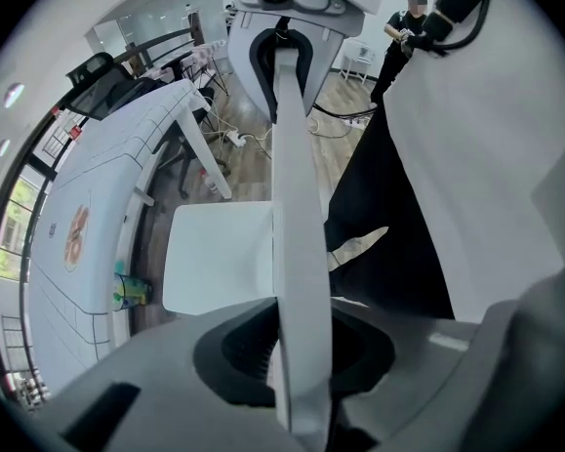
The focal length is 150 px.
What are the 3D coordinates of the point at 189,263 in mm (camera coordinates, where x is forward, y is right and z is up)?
(437, -309, -123)

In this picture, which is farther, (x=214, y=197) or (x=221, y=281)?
(x=214, y=197)

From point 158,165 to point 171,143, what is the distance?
30.9cm

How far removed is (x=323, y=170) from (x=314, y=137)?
43.2 centimetres

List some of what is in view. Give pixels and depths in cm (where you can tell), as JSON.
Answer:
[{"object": "white bar", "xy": [295, 223], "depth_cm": 7.6}, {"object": "table", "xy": [96, 204]}, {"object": "seat", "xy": [219, 258], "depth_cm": 43.7}]

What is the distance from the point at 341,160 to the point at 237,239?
1.163m

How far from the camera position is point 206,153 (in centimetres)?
65.4

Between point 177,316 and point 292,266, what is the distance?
3.745ft

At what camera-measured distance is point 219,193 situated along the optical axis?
105.7 cm

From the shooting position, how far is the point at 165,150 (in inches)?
45.65

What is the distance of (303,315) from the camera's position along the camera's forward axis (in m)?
0.061

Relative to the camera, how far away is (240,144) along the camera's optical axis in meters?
1.213

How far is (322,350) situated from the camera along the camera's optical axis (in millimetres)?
54

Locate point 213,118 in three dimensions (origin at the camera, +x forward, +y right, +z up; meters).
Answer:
(1.398, -0.800, 1.243)

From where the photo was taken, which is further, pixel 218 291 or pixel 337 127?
pixel 337 127

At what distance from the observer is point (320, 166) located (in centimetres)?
115.9

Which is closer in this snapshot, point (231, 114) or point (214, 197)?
point (214, 197)

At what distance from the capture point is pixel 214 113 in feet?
4.713
